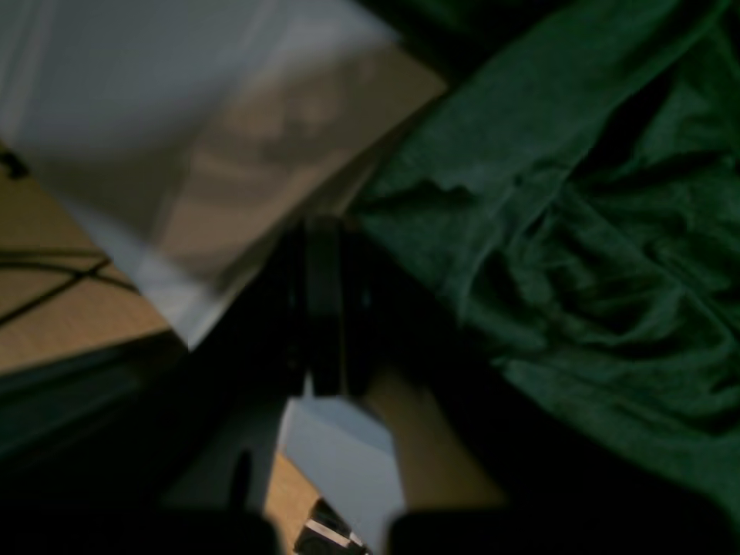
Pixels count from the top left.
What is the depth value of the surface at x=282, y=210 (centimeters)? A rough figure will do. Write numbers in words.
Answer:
twenty-one centimetres
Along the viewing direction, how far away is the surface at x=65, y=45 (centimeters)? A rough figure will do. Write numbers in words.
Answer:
twenty-two centimetres
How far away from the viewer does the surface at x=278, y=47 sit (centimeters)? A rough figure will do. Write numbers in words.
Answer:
twenty-one centimetres
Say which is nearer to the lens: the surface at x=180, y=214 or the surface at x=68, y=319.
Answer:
the surface at x=180, y=214
